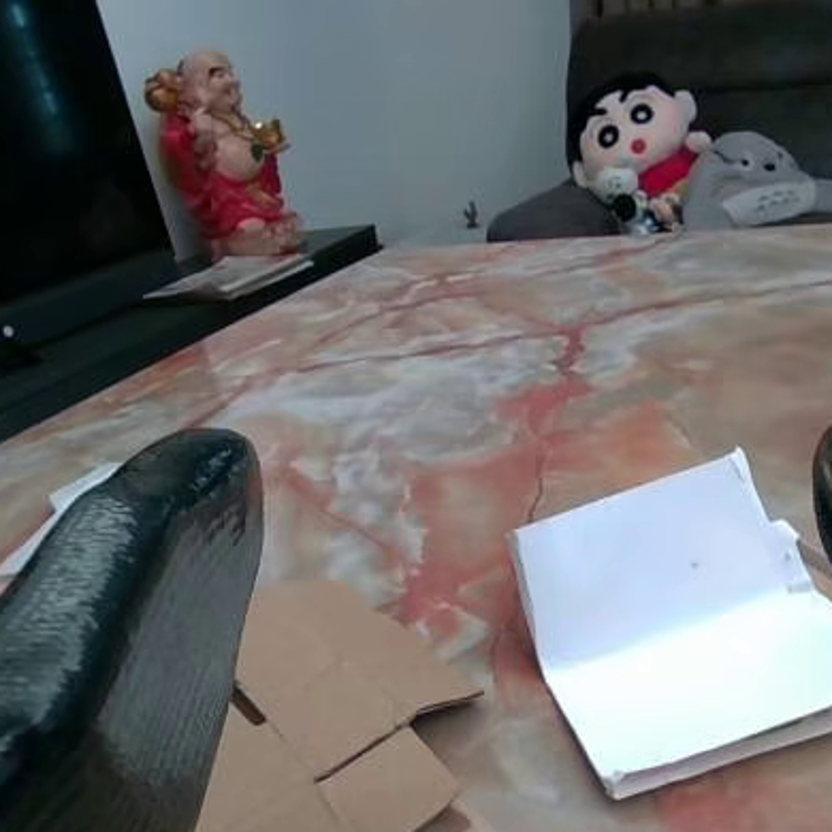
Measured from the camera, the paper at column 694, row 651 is 0.264m away.
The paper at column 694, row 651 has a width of 0.090m.
